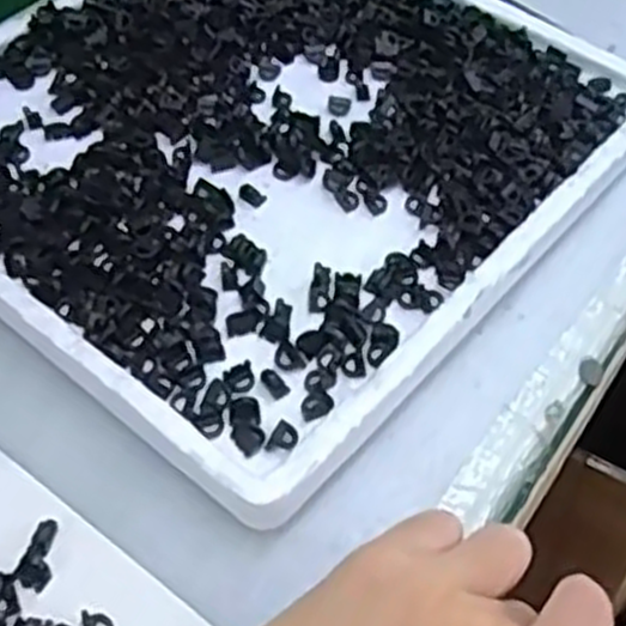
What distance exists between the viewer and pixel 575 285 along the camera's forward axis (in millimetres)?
366

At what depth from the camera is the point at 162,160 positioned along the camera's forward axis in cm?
37.5

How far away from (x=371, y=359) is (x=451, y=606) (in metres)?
0.091

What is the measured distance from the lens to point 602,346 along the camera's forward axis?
13.86 inches

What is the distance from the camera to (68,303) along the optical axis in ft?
1.087

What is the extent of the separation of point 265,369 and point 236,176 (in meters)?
0.094

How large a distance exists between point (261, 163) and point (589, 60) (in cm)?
16.5

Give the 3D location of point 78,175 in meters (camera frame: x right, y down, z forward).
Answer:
(-0.091, -0.053, 0.367)

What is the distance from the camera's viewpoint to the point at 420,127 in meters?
0.390

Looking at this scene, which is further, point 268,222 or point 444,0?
point 444,0

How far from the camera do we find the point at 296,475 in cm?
29.0

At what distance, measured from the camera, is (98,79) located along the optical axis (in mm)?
405

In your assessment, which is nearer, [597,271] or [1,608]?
[1,608]

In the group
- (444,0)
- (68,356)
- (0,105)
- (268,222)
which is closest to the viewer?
(68,356)

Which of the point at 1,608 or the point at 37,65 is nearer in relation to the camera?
the point at 1,608

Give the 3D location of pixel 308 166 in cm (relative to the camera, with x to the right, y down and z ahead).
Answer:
(-0.2, -5.9, 38.0)

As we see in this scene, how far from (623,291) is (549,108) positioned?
0.088 meters

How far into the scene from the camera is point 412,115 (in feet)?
1.295

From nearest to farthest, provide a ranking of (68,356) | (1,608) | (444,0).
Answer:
1. (1,608)
2. (68,356)
3. (444,0)

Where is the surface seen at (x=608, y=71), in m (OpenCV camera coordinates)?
(0.135, -0.110, 0.423)

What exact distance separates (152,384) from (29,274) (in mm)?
67

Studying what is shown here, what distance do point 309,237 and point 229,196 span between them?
0.120ft

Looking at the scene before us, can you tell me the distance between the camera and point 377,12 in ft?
1.443
